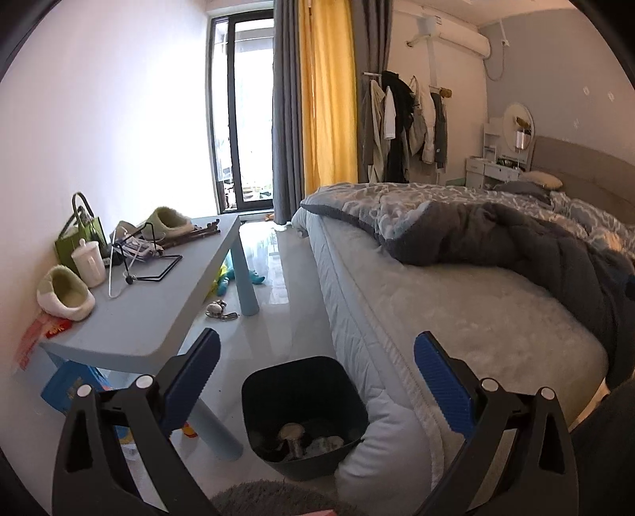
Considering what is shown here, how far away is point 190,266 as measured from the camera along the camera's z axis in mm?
531

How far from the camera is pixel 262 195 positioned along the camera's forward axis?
2.381m

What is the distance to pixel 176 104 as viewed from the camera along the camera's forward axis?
121.9 centimetres

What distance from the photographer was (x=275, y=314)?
41.75 inches

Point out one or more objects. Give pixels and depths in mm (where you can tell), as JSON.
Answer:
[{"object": "light-blue low table", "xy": [159, 302], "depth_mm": 402}, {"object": "white lidded cup", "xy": [89, 262]}, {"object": "black plastic waste bin", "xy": [304, 413], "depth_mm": 583}]

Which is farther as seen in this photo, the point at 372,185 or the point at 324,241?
the point at 372,185

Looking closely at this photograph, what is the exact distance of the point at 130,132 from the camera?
766 millimetres

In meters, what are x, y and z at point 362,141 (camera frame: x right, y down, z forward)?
(0.373, -0.976, 1.750)

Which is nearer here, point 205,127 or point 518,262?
point 518,262

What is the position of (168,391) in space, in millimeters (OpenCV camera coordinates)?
(-55, 47, 69)

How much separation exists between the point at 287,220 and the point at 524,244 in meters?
1.845

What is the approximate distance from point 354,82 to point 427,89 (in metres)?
0.677

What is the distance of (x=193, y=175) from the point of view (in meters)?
1.671

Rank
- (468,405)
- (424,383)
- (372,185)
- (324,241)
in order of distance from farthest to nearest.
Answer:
(372,185)
(324,241)
(424,383)
(468,405)

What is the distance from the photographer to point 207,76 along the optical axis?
163.6 cm

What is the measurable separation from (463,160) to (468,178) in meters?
0.199

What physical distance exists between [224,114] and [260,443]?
2487 millimetres

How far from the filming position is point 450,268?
51.4 cm
